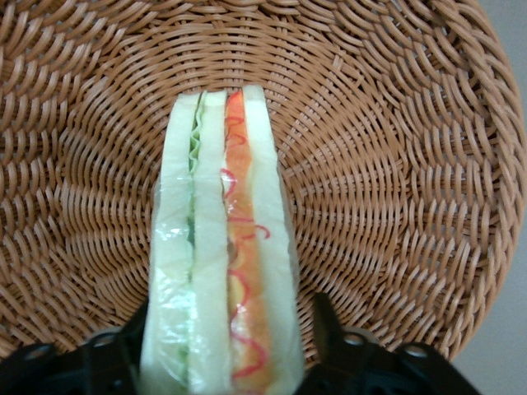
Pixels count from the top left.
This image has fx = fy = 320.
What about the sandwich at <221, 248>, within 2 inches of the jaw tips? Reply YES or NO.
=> NO
